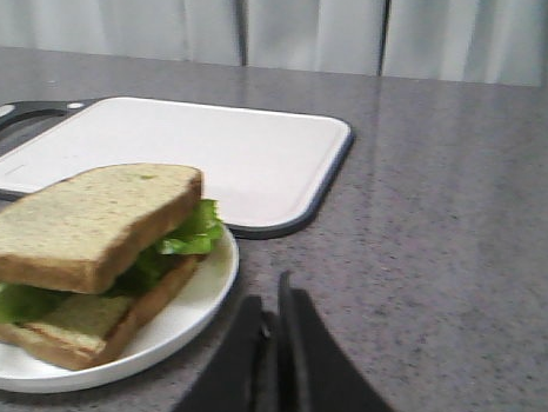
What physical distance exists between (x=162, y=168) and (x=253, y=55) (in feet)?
1.530

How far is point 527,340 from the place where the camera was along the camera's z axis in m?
0.335

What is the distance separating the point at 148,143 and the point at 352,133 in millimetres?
206

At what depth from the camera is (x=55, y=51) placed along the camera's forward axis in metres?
0.907

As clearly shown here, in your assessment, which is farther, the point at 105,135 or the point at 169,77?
the point at 169,77

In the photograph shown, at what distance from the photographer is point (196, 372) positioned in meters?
0.312

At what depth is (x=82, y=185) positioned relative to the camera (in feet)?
1.255

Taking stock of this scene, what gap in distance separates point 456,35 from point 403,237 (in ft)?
1.342

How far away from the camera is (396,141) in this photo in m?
0.581

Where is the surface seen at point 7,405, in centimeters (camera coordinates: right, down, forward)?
(-13.4, 10.0, 29.6)

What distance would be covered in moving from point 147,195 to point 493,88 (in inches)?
20.92

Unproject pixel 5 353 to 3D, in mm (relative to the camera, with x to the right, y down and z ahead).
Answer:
(-148, 81, 323)

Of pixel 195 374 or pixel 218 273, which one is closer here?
pixel 195 374

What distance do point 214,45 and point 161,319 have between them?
56.8 centimetres

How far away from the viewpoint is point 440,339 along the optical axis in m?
0.335

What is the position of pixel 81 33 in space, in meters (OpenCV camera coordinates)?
(-0.298, -0.267, 0.887)

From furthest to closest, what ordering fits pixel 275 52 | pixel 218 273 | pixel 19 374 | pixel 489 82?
1. pixel 275 52
2. pixel 489 82
3. pixel 218 273
4. pixel 19 374

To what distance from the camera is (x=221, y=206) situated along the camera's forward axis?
0.457 meters

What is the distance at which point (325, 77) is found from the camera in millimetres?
779

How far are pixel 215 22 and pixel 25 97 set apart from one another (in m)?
0.275

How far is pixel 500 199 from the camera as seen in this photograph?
18.81 inches

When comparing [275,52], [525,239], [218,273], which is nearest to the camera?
[218,273]
